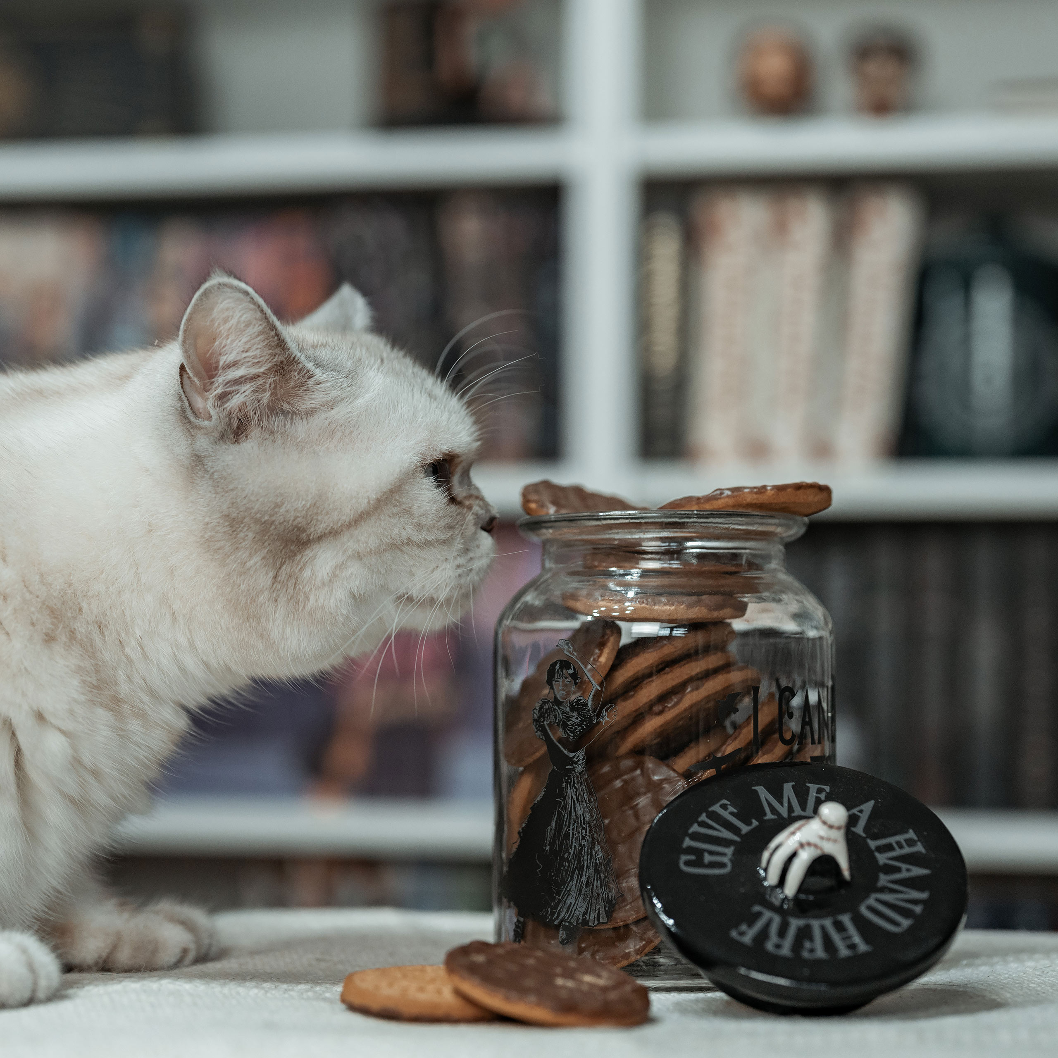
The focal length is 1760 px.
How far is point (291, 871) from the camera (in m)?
1.333
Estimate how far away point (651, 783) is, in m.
0.652
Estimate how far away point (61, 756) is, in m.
0.684
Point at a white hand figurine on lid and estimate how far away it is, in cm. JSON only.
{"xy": [807, 847], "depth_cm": 59.2}
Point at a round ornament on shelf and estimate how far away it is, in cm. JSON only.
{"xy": [775, 71], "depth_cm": 127.9}
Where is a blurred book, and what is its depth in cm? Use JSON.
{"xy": [877, 318], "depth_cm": 125.2}
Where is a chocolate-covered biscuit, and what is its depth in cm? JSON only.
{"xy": [546, 985], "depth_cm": 57.7}
